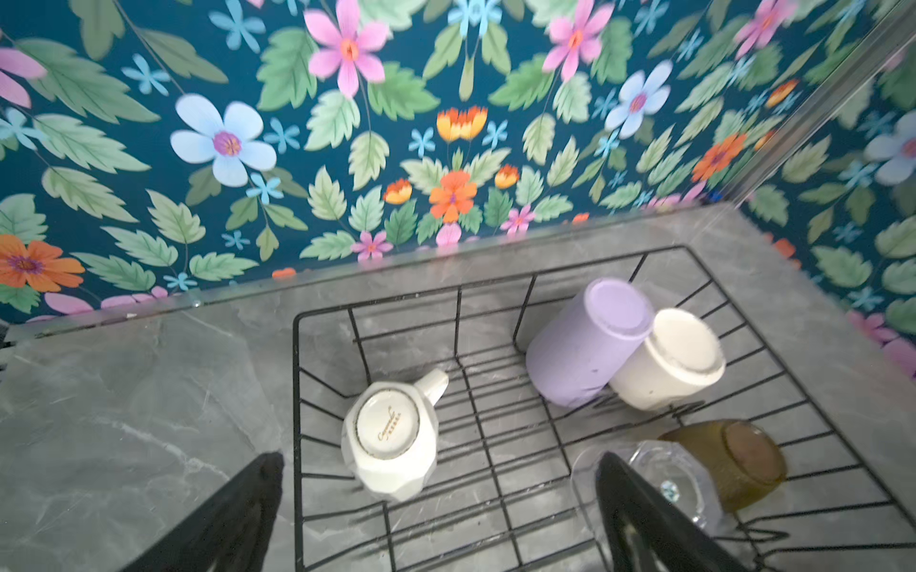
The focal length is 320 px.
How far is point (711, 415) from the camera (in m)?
0.390
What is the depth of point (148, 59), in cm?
25.5
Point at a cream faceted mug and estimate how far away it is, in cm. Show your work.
Location: (389, 434)
Endpoints: (343, 424), (437, 438)
Size in pixels = √((437 − 343)² + (438 − 424)²) = 95 px
Actual size ≈ 6.9 cm
Distance from the camera = focal length × actual size ÷ size in pixels = 320 × 6.9 ÷ 95 = 23.2 cm
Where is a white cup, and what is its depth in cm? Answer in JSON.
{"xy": [675, 364], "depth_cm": 29.9}
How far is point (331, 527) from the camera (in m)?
0.305
